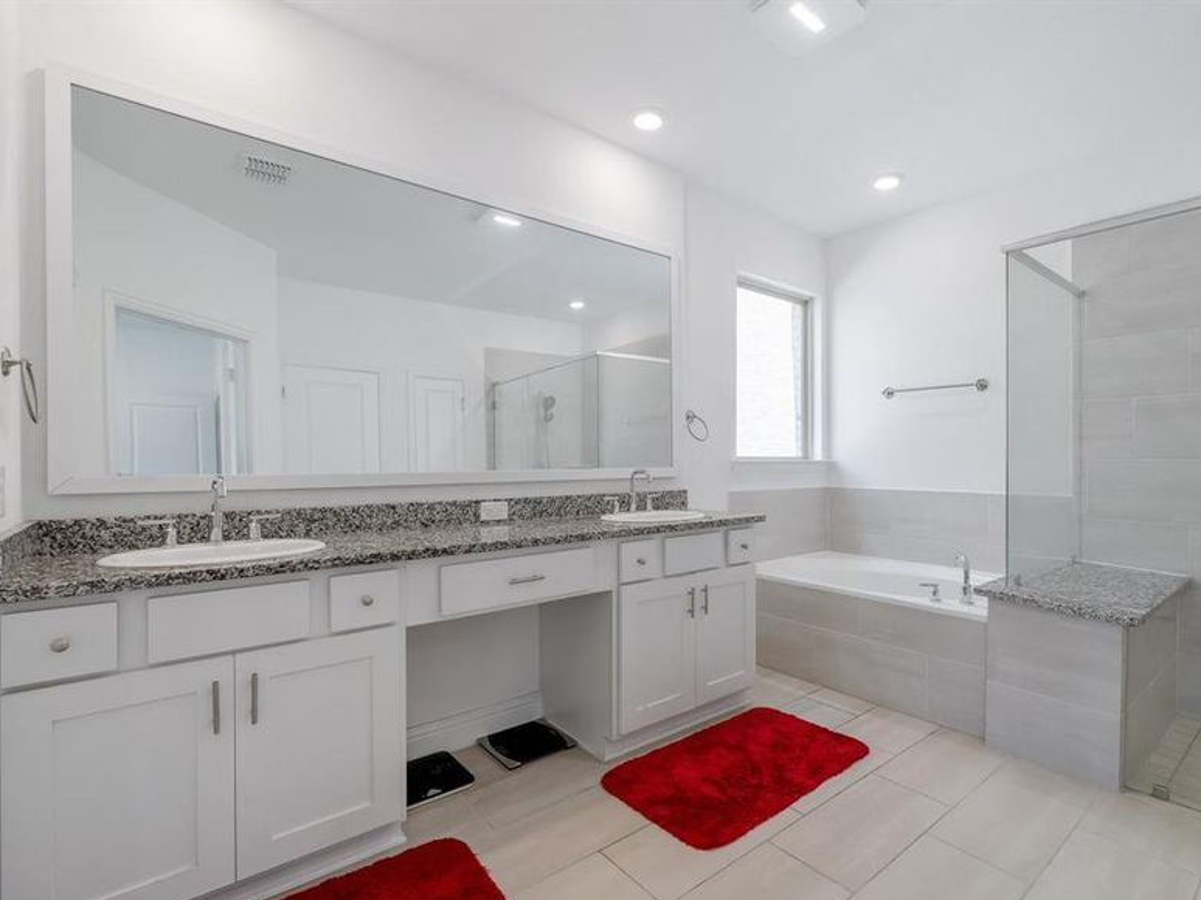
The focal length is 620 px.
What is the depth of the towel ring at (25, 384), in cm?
156.0
